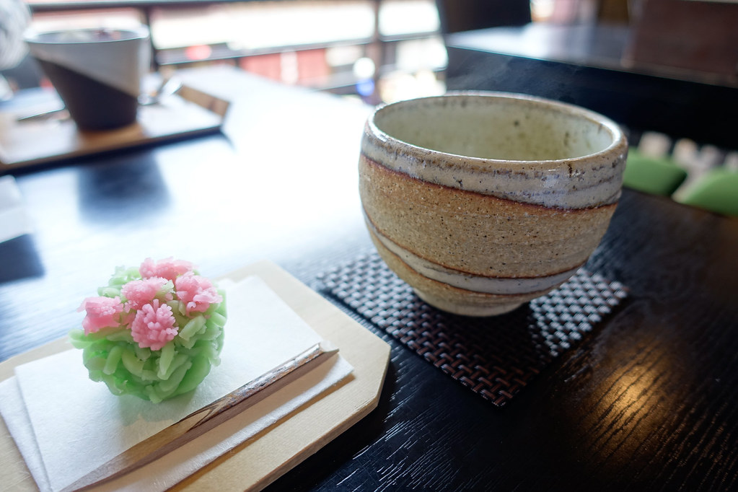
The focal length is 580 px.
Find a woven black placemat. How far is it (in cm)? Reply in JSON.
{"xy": [475, 339], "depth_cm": 24.3}
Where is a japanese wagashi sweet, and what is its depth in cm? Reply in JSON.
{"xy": [153, 330], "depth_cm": 18.2}
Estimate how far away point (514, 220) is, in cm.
19.9
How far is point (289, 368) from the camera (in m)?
0.210
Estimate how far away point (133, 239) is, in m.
0.309
